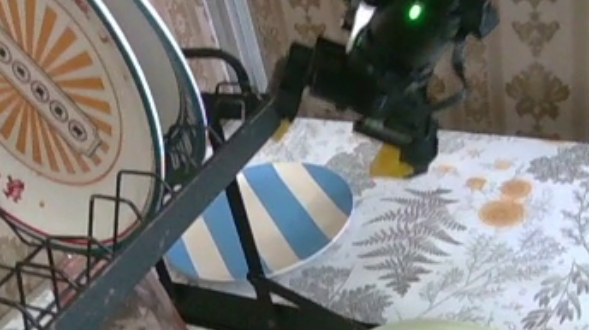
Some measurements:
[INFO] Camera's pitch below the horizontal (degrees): 30°
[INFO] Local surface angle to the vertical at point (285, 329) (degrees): 0°
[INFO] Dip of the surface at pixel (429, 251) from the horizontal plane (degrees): 0°
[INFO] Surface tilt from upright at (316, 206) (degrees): 88°
